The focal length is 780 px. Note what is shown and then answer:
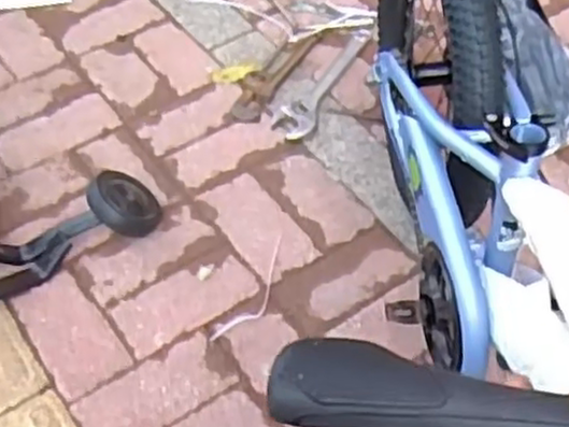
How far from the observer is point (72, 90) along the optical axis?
1.387 meters

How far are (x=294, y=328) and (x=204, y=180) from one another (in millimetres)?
308

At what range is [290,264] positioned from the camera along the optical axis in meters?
1.101

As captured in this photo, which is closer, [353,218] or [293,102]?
[353,218]

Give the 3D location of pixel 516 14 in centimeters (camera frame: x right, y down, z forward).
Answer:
(39.0, -33.3, 134.9)

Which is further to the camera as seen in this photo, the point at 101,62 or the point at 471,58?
the point at 101,62

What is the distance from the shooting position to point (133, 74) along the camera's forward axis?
1394mm

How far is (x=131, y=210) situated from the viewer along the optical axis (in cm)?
112.1

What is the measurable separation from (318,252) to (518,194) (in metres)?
0.443

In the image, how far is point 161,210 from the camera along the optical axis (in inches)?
46.04

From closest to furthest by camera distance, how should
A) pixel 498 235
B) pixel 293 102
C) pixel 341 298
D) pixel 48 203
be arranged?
pixel 498 235 → pixel 341 298 → pixel 48 203 → pixel 293 102

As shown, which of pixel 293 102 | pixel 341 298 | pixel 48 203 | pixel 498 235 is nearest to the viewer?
pixel 498 235

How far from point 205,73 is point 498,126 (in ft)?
2.469

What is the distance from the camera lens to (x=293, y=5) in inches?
58.64

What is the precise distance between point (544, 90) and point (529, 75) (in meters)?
0.039

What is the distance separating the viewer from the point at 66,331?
3.408 feet

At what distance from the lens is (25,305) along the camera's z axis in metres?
1.069

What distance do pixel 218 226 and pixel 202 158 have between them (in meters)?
0.147

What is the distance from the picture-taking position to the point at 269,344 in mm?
1018

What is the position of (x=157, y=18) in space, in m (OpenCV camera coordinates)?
(-0.239, -0.364, 1.501)

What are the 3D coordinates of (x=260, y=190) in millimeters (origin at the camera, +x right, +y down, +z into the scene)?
(-36, -33, 1197)

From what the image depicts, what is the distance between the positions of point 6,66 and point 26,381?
67.0 cm

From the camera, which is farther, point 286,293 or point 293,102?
point 293,102
